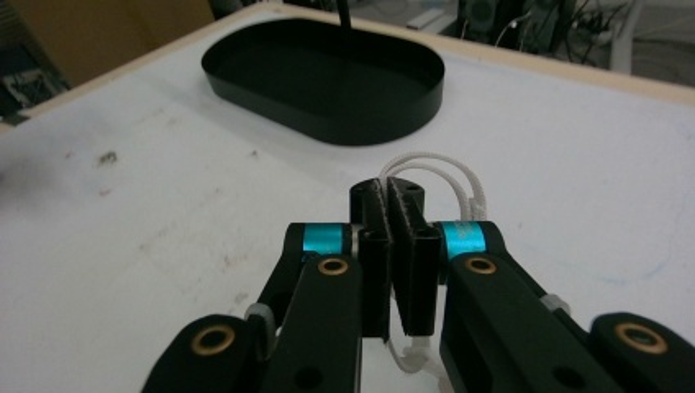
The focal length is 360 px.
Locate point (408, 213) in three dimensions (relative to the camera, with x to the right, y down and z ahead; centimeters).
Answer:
(1.6, 0.4, 9.2)

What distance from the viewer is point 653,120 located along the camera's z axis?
28.5 centimetres

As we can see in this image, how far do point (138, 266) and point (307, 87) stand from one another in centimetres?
24.3

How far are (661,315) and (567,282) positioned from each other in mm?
43

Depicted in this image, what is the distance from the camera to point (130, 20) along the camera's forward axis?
5.186ft

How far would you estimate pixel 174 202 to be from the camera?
0.293 m

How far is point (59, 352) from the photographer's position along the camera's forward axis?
21.5cm

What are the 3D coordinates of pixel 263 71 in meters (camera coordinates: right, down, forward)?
(-0.102, -0.154, 0.432)

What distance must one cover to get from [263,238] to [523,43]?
1.626 meters

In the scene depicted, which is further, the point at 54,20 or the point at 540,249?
the point at 54,20

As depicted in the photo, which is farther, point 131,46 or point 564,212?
point 131,46

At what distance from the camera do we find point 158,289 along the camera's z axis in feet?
0.779

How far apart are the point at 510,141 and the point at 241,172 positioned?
0.743 feet

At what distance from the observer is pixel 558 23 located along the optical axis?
1409 mm

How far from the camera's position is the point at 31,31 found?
4.563ft

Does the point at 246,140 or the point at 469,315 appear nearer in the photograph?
the point at 469,315

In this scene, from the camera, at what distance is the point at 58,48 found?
146.2 centimetres

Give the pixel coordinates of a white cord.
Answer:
[443, 174]
